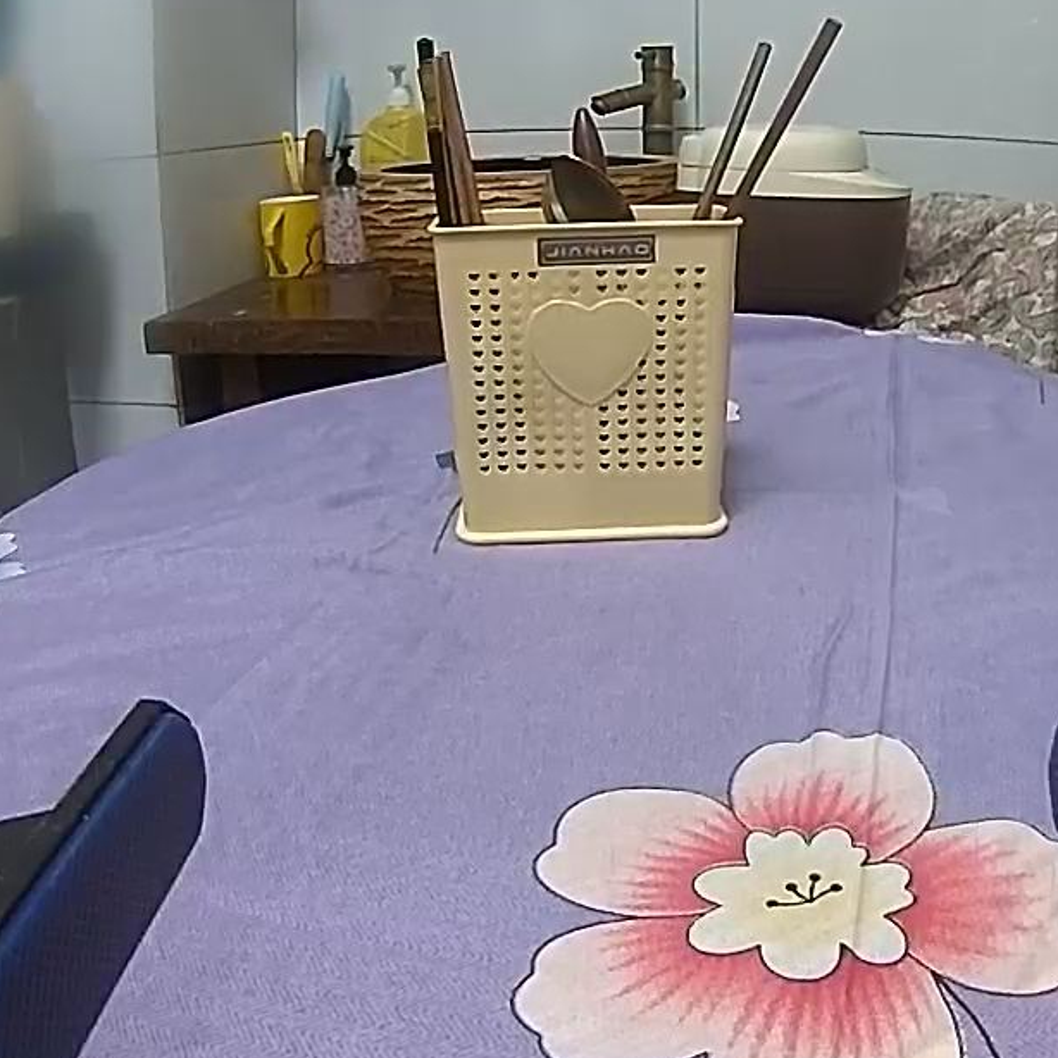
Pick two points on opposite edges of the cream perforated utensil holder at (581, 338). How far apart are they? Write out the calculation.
True size ≈ 13.0 cm
Edge pixels: (448, 380), (725, 370)
Size in the image = √((725 − 448)² + (380 − 370)²) = 277 px
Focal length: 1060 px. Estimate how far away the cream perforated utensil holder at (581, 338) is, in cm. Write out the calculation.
Depth = focal length × true size / size in the image = 1060 × 13.0 / 277 = 49.7 cm
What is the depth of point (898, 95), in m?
1.406
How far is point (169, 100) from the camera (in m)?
1.135
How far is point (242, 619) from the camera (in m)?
0.430
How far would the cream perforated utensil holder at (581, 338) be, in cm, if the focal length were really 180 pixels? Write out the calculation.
Depth = focal length × true size / size in the image = 180 × 13.0 / 277 = 8.4 cm
